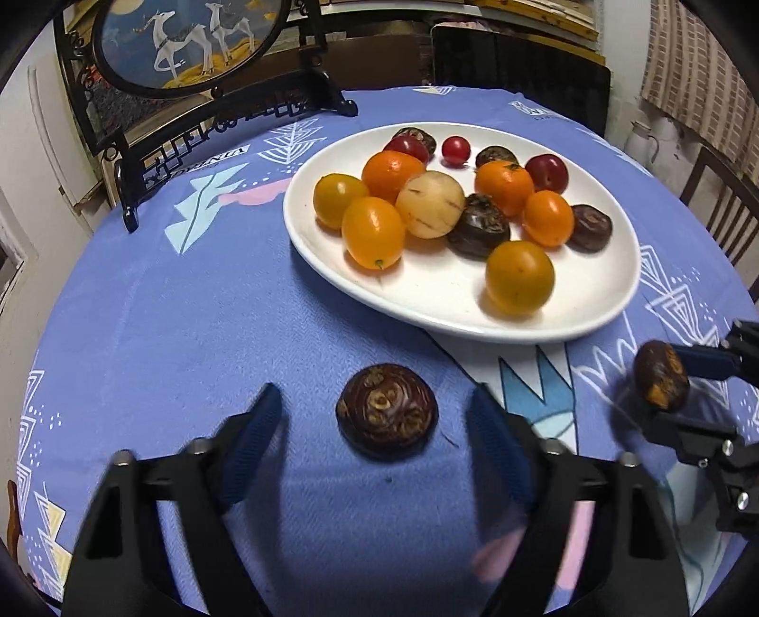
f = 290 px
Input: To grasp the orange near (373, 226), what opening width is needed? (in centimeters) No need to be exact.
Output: 3
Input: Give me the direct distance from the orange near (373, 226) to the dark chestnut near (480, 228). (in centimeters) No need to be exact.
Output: 6
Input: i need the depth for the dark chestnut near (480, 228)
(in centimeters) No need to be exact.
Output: 15
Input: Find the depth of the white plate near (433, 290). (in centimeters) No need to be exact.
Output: 15
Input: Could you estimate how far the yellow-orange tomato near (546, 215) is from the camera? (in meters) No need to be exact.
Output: 0.15
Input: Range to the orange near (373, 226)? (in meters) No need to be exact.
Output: 0.14
